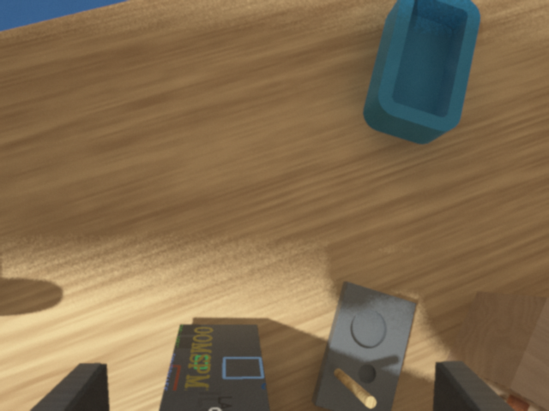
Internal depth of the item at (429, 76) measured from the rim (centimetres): 1.9cm
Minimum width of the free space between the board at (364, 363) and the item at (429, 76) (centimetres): 10.1cm
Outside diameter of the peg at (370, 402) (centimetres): 0.5cm
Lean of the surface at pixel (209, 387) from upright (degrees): 19 degrees
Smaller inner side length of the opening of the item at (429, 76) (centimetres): 3.6cm
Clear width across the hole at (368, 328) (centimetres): 2.2cm
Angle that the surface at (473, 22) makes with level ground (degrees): 0 degrees
